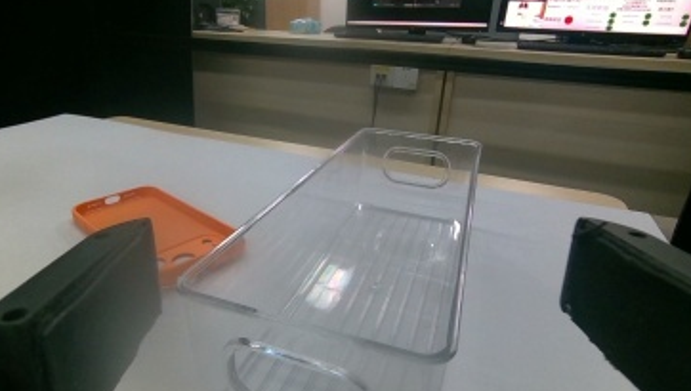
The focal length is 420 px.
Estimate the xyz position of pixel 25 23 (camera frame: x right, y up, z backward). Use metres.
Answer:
(-0.907, 0.488, -1.127)

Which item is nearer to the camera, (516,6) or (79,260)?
(79,260)

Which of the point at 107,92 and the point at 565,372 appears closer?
the point at 565,372

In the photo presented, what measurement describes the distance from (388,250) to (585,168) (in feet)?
4.551

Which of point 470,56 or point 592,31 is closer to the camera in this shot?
point 470,56

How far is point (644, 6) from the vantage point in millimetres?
1475

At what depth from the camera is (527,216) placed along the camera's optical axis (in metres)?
0.388

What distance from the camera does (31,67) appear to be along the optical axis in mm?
1163

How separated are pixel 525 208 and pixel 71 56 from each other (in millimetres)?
1490

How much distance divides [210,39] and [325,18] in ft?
3.573

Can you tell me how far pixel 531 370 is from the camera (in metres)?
0.218

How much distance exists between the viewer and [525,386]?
208 millimetres

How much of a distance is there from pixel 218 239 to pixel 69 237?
0.117 meters

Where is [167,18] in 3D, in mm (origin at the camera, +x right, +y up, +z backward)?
(-587, 583, -1336)

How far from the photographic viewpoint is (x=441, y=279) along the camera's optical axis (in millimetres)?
288

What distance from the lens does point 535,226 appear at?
0.373m

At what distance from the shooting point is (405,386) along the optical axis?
128 millimetres
